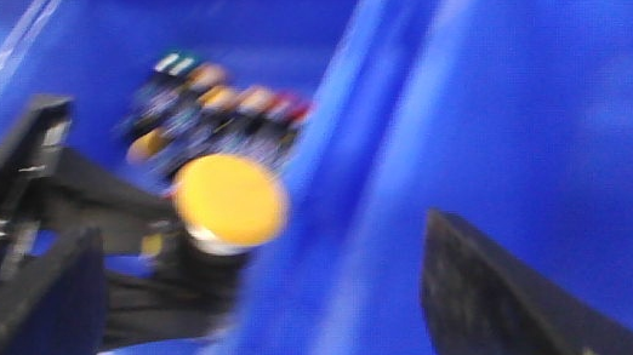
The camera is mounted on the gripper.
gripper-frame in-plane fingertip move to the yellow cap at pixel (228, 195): 10 mm left; 28 mm down
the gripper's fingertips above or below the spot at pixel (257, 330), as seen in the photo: above
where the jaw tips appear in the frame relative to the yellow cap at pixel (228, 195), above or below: below
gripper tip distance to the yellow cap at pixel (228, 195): 81 mm
